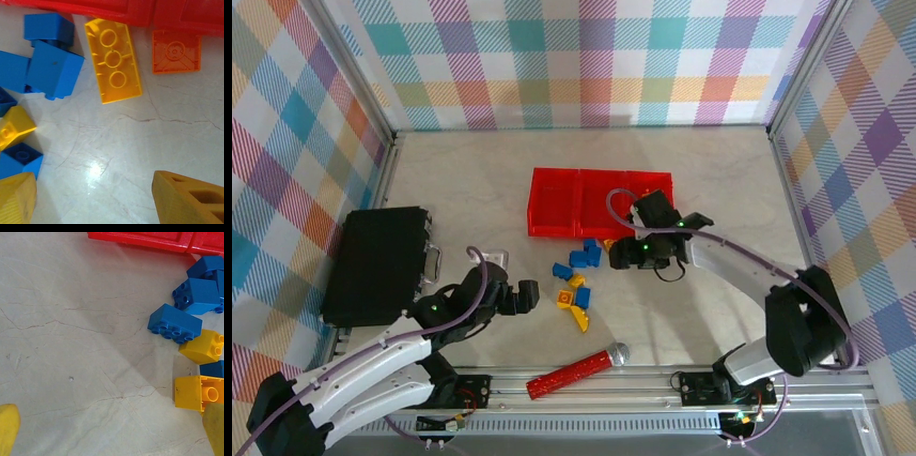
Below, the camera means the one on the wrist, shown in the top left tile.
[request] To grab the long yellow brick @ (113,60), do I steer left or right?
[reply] My answer: right.
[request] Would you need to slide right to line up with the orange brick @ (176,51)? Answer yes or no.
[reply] yes
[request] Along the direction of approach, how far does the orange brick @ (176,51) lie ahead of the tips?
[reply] That'd be 2.7 in.
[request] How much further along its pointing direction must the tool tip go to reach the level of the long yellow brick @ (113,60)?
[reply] 3.0 in ahead.
